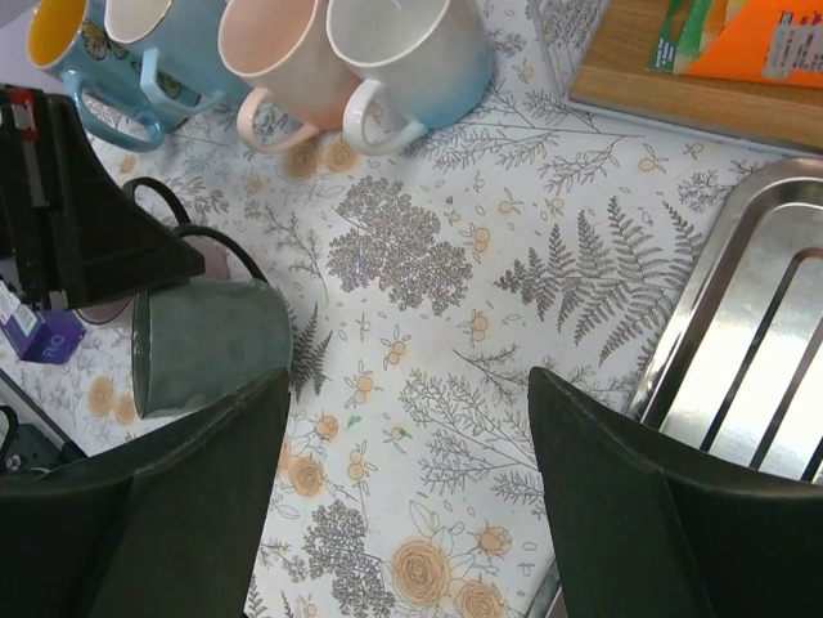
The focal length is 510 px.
If you compare the handle at (259, 95) and the tray at (733, 379), the one nearest the gripper jaws is the tray.
The lateral move that lines the hand up with the teal mug at (207, 335) is 12.3 cm left.
The gripper's remaining advance to be level with the teal mug at (207, 335) is 10.5 cm.
